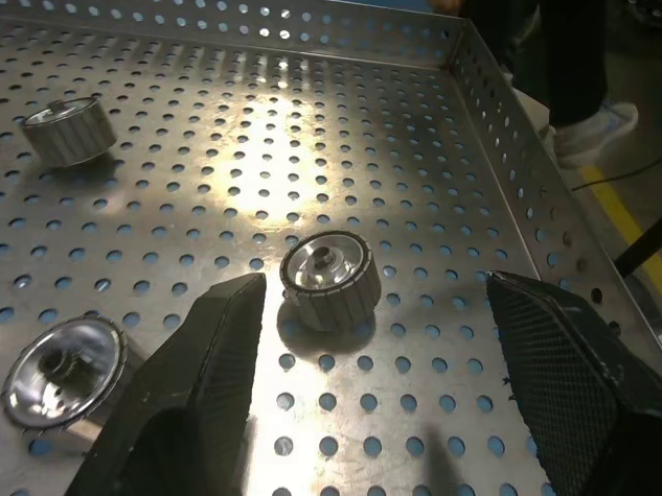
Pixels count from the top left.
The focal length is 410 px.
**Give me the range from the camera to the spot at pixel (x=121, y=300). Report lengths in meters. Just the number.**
0.163

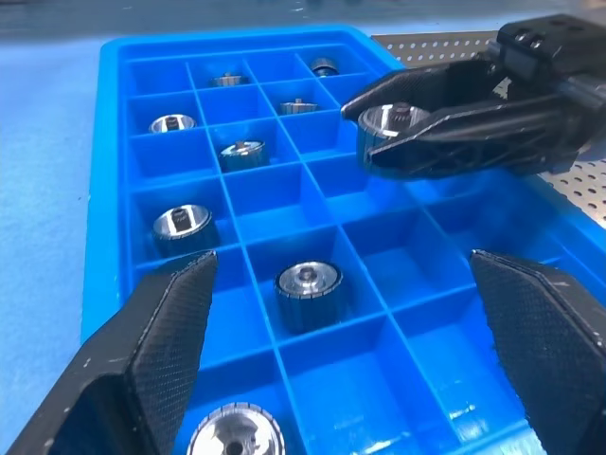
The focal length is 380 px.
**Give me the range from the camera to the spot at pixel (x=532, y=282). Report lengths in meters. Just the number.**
0.077

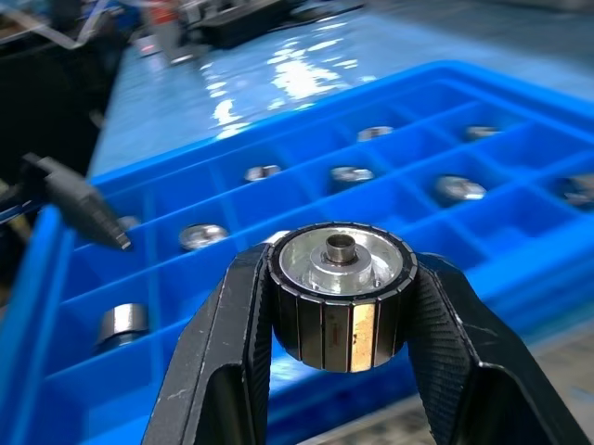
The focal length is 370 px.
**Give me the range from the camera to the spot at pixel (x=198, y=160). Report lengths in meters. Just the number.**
0.285

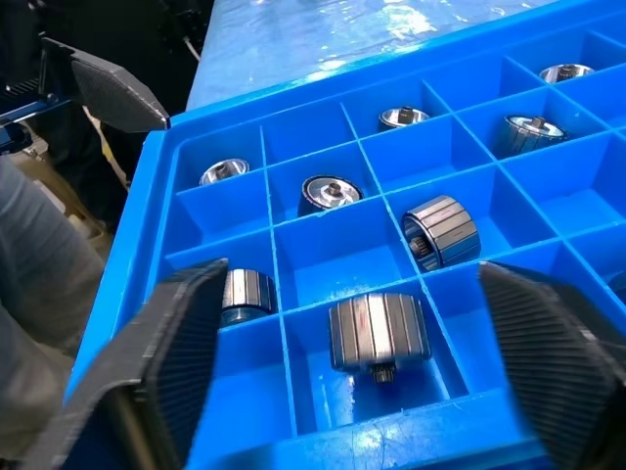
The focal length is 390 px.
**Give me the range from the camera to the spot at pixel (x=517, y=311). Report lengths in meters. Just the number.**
0.083

